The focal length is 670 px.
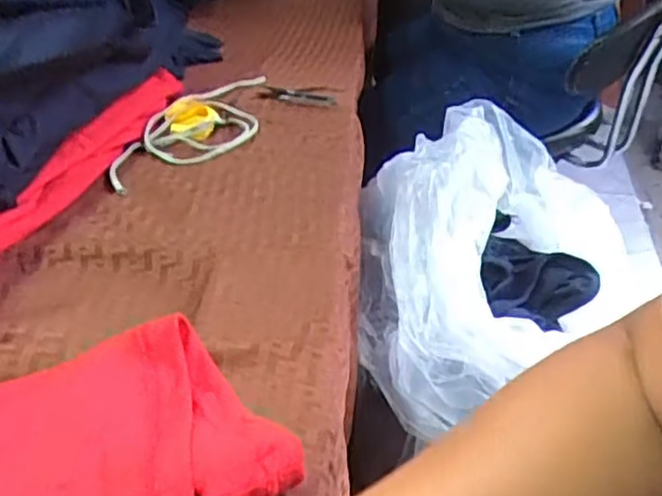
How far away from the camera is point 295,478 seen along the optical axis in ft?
1.091

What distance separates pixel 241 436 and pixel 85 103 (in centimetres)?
45.5

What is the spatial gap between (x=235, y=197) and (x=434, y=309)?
0.708 ft

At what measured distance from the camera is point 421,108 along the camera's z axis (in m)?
1.100

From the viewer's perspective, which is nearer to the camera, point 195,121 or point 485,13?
point 195,121

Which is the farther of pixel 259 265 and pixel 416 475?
pixel 259 265

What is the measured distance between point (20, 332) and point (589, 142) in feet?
3.381

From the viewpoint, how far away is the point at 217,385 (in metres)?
0.403

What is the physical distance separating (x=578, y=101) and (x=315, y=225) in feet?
2.344

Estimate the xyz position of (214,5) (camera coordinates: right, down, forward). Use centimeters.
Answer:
(-19.0, -39.6, 110.3)

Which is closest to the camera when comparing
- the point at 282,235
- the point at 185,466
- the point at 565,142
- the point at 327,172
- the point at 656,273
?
the point at 185,466

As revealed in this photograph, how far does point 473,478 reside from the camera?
265mm

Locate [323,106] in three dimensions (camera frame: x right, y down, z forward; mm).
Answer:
(-9, -167, 790)

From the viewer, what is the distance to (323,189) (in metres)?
0.643

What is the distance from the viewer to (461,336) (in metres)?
0.569

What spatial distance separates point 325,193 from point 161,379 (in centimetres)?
29.6

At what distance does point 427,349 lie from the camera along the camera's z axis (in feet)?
2.017

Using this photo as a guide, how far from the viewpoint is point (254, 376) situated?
412mm

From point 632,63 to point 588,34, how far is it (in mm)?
112

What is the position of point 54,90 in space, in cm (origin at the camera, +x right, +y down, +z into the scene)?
(-24.9, -14.2, 61.6)

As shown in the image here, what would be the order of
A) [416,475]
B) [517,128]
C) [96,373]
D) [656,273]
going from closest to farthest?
[416,475] < [96,373] < [517,128] < [656,273]

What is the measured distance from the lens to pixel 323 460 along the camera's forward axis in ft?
1.226

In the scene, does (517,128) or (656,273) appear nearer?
(517,128)
